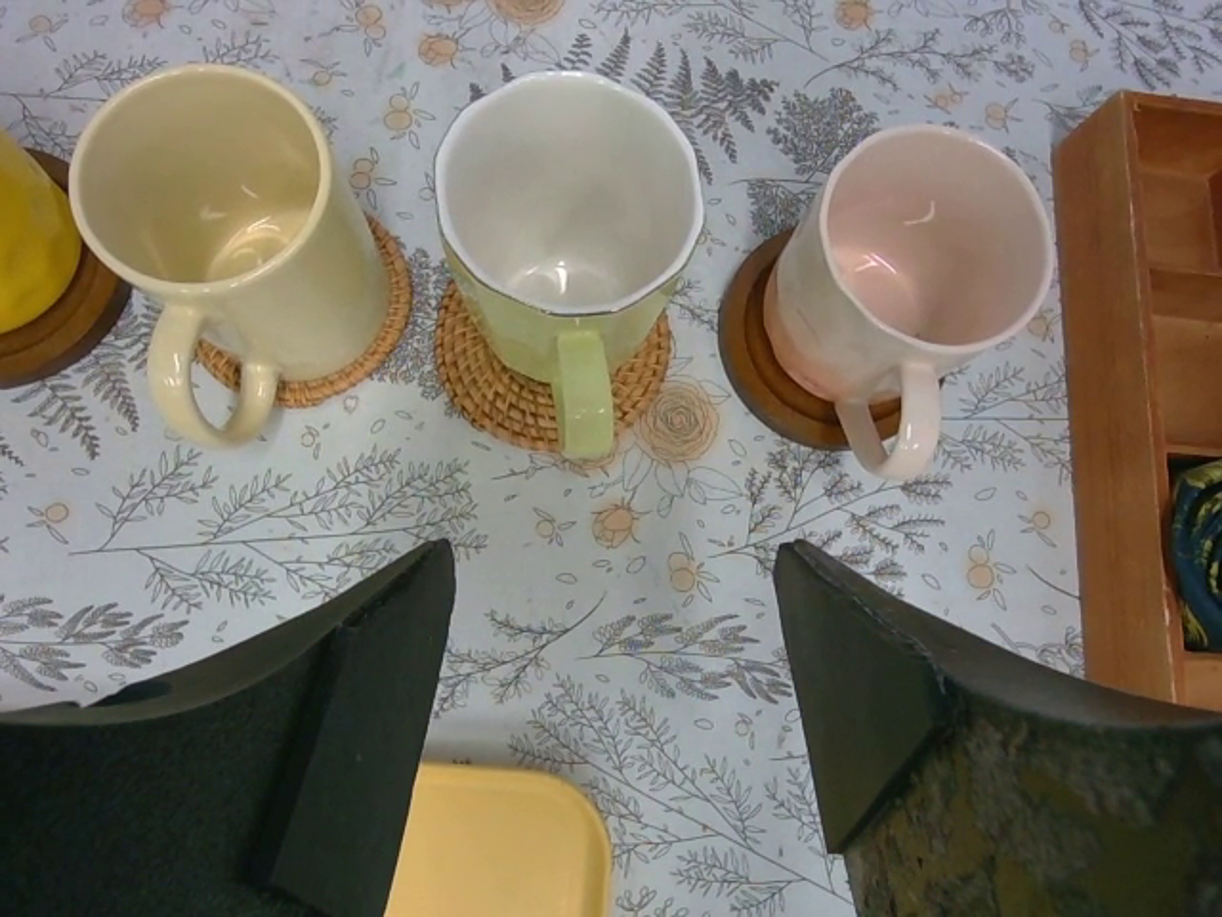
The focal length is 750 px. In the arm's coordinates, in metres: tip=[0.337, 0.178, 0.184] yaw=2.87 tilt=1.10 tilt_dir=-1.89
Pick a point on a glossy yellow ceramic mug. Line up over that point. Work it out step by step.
Glossy yellow ceramic mug: pixel (210, 195)
Going straight down, the gripper lands at: (584, 602)
Error right in the picture ~ -0.150 m
Error up in the picture ~ 0.154 m
Picture right, in the arm's axes = (cos(yaw), sin(yaw)) = (cos(2.87), sin(2.87)) = (-0.963, 0.268)
Picture up, in the arm's axes = (-sin(yaw), cos(yaw)) = (-0.268, -0.963)
Move = error right * picture right + error up * picture up = -0.150 * (-0.963, 0.268) + 0.154 * (-0.268, -0.963) = (0.103, -0.189) m
New position = tip + move = (0.337, 0.178) + (0.103, -0.189) = (0.440, -0.011) m
Distance to move = sqrt(0.103**2 + (-0.189)**2) = 0.215 m
Lined up before the move (within 0.02 m)? 0.215 >= 0.02, so no
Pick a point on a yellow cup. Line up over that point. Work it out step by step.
Yellow cup: pixel (41, 239)
Going straight down, the gripper lands at: (584, 602)
Error right in the picture ~ -0.217 m
Error up in the picture ~ 0.139 m
Picture right, in the arm's axes = (cos(yaw), sin(yaw)) = (cos(2.87), sin(2.87)) = (-0.963, 0.268)
Picture up, in the arm's axes = (-sin(yaw), cos(yaw)) = (-0.268, -0.963)
Move = error right * picture right + error up * picture up = -0.217 * (-0.963, 0.268) + 0.139 * (-0.268, -0.963) = (0.172, -0.192) m
New position = tip + move = (0.337, 0.178) + (0.172, -0.192) = (0.509, -0.014) m
Distance to move = sqrt(0.172**2 + (-0.192)**2) = 0.258 m
Lined up before the move (within 0.02 m)? 0.258 >= 0.02, so no
